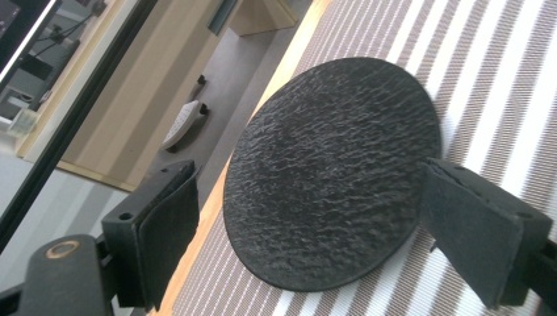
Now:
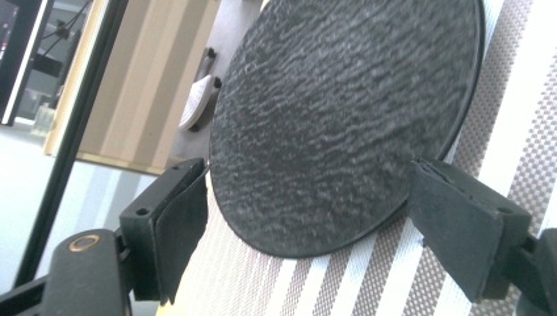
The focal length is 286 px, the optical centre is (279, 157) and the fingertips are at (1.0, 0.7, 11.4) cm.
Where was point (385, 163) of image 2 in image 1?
[372, 229]
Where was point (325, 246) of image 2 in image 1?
[324, 285]
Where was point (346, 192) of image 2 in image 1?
[341, 246]
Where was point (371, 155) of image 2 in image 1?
[362, 221]
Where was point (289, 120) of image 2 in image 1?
[298, 180]
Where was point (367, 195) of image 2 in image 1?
[357, 250]
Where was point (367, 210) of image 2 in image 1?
[357, 261]
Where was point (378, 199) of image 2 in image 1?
[366, 254]
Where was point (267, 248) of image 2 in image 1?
[275, 281]
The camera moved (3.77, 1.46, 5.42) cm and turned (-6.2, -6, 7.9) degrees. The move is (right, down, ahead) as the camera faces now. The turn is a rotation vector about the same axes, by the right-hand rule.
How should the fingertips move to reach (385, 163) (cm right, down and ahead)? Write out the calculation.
In image 1: (372, 229)
Lens distortion: small
Corrected for the turn = (372, 229) rotated by (6.2, 6, -7.9) degrees = (411, 183)
Parallax in x = 411 − 385 = 26 px
Pixels from centre = 411 − 279 = 132 px
Depth = (focal length × move right − pixels from centre × move ahead) / parallax = (286 × 3.77 − 132 × 5.42) / 26 = (1078.22 − 715.44) / 26 = 362.78 / 26 = 14.0 cm
Right of the camera = (x − centre x) × depth / focal length = (385 − 279) × 14.0 / 286 = 5.2 cm
Down from the camera = (y − centre y) × depth / focal length = (163 − 157) × 14.0 / 286 = 0.3 cm
From the fingertips = (right, down, depth) − fingertips = (5.2, 0.3, 14.0) − (1.0, 0.7, 11.4) = (4.2, -0.4, 2.6) cm
Is that point where the fingertips would close? no
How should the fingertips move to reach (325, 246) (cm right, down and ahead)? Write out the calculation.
In image 1: (324, 285)
Lens distortion: small
Corrected for the turn = (324, 285) rotated by (6.2, 6, -7.9) degrees = (368, 243)
Parallax in x = 368 − 325 = 43 px
Pixels from centre = 368 − 279 = 89 px
Depth = (focal length × move right − pixels from centre × move ahead) / parallax = (286 × 3.77 − 89 × 5.42) / 43 = (1078.22 − 482.38) / 43 = 595.84 / 43 = 13.9 cm
Right of the camera = (x − centre x) × depth / focal length = (325 − 279) × 13.9 / 286 = 2.2 cm
Down from the camera = (y − centre y) × depth / focal length = (246 − 157) × 13.9 / 286 = 4.3 cm
From the fingertips = (right, down, depth) − fingertips = (2.2, 4.3, 13.9) − (1.0, 0.7, 11.4) = (1.2, 3.6, 2.5) cm
Is that point where the fingertips would close? no
